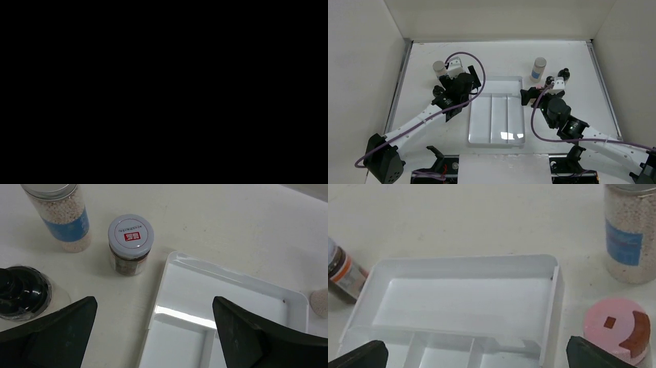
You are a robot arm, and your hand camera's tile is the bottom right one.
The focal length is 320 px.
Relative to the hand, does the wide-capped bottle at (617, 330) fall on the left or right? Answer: Right
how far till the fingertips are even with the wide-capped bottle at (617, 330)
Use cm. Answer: 5.1 centimetres
